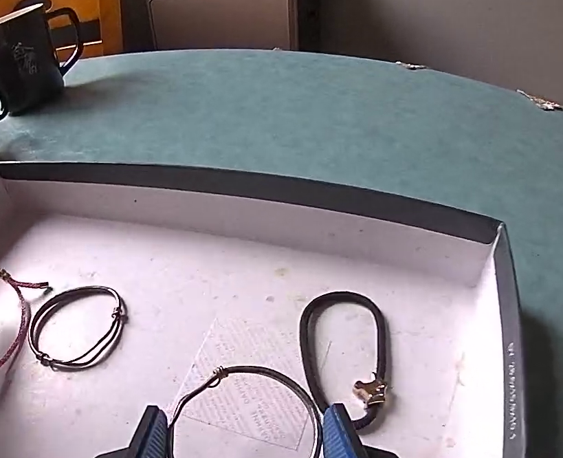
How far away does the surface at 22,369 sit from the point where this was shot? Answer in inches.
6.1
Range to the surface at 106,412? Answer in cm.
14.1
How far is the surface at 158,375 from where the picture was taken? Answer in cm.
15.4
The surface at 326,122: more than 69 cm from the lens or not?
No
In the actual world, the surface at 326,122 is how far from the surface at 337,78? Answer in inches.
4.3
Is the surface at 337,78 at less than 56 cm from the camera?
Yes
